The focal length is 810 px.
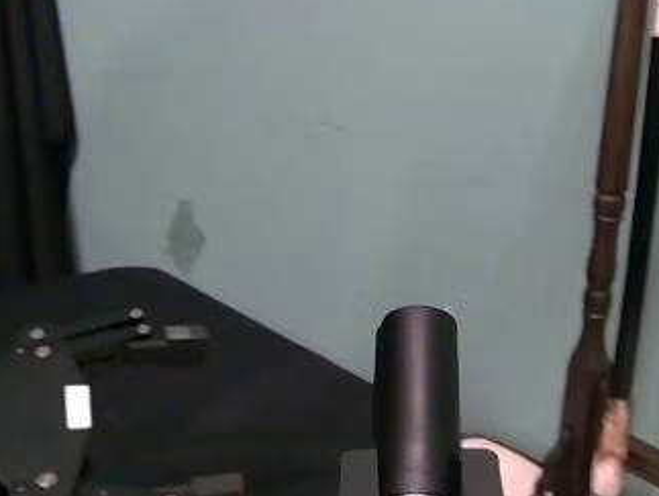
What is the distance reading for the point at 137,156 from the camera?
79.2cm

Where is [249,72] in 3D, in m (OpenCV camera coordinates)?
(-0.062, -0.138, 0.632)

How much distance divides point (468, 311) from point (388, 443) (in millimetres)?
350

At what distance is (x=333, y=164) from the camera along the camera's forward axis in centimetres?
57.9

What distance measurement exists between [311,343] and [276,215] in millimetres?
105

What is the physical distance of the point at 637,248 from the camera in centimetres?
27.8

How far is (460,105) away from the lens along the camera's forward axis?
48.2 cm

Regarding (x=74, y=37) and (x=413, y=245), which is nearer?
(x=413, y=245)

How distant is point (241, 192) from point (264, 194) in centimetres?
3.0

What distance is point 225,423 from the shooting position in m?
0.534

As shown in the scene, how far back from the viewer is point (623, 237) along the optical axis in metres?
0.372

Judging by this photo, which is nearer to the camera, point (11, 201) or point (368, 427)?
point (368, 427)

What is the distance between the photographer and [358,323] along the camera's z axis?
58.6 cm

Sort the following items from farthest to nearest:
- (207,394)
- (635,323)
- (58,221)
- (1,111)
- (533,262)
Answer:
(58,221) → (1,111) → (207,394) → (533,262) → (635,323)

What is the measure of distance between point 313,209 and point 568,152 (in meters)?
0.226

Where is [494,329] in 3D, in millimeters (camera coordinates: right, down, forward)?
(102, 50, 492)

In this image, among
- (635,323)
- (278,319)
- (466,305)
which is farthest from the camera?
(278,319)

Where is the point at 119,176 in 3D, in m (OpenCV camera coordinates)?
(-0.213, -0.073, 0.830)

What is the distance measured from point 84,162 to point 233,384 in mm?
411

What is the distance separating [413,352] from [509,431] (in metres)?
0.350

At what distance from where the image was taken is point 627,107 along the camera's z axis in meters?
0.285

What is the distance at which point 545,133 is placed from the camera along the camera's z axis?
0.440 meters

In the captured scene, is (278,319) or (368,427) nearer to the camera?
(368,427)
